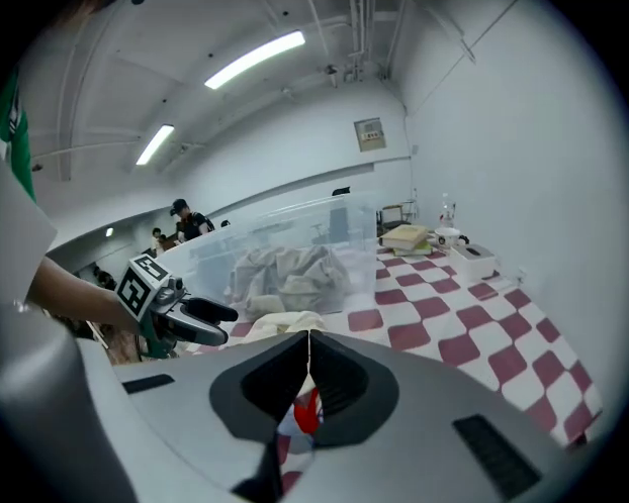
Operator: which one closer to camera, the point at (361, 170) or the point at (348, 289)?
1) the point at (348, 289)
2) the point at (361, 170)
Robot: 1) the point at (348, 289)
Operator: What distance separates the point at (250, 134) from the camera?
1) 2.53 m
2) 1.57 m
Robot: 1) 2.53 m
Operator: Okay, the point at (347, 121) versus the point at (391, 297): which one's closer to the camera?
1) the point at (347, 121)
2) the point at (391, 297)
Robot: 2) the point at (391, 297)
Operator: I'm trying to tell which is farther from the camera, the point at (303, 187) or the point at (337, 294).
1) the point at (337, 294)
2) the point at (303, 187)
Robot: 2) the point at (303, 187)
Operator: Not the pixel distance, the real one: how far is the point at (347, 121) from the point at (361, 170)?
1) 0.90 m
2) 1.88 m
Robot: 1) 0.90 m
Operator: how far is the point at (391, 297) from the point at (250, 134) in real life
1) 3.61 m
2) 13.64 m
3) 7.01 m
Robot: 1) 3.61 m
